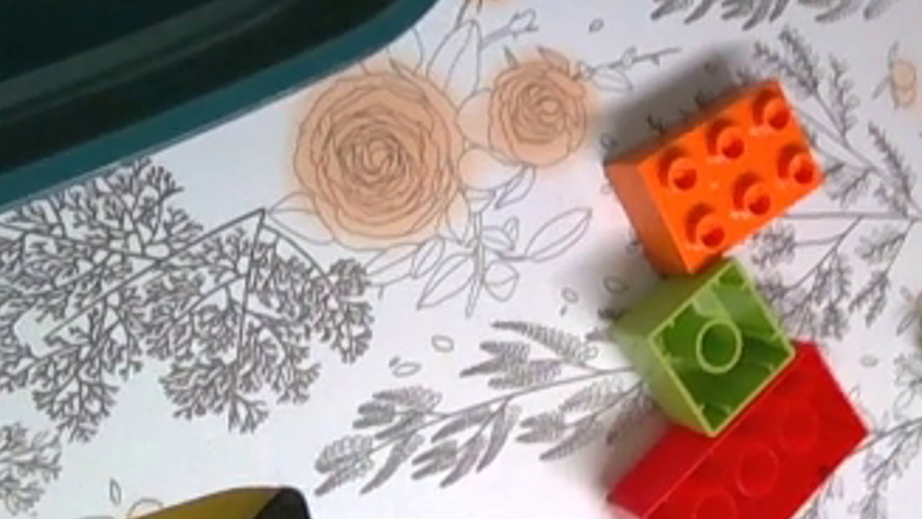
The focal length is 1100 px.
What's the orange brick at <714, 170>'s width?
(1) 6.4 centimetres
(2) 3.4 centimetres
(2)
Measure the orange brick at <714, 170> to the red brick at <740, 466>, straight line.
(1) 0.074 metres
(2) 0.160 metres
(1)
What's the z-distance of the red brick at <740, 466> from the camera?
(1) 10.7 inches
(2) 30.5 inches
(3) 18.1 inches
(1)
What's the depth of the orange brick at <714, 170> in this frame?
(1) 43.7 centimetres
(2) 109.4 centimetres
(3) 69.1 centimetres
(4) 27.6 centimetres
(4)
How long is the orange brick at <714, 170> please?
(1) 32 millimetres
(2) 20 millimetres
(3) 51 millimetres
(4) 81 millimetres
(3)
